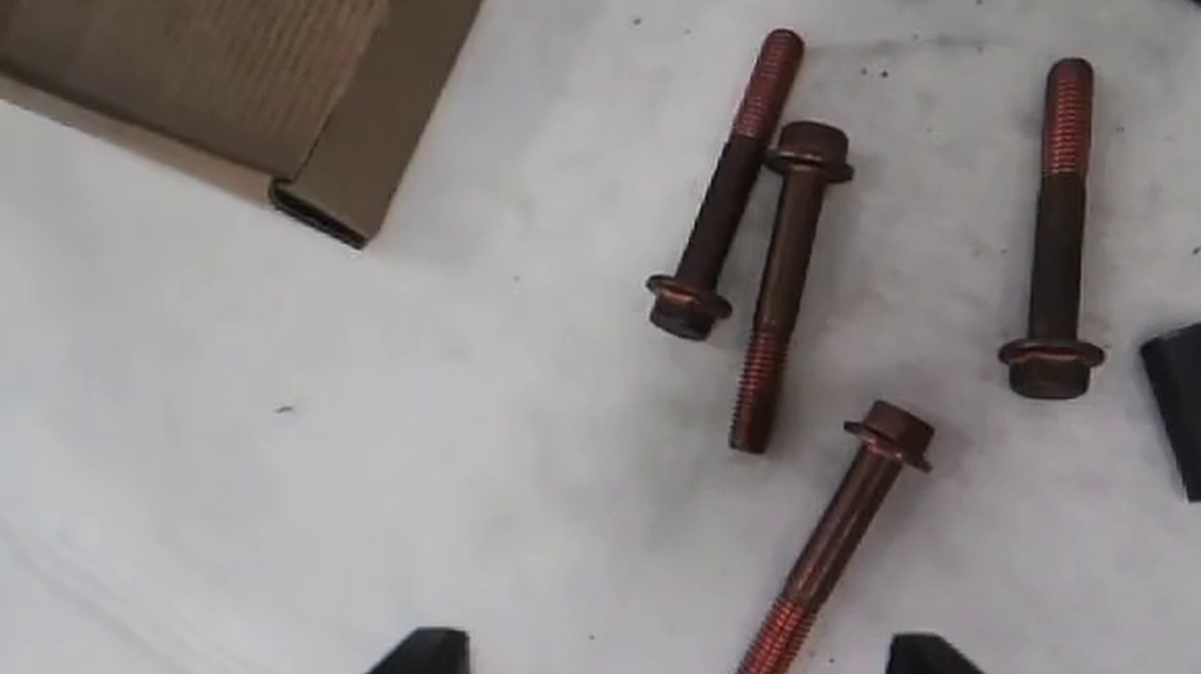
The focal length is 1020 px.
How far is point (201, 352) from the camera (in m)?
0.266
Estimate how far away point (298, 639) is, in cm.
25.1
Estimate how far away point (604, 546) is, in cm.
23.7
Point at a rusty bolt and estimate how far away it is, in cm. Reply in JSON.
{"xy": [1049, 362], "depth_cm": 20.6}
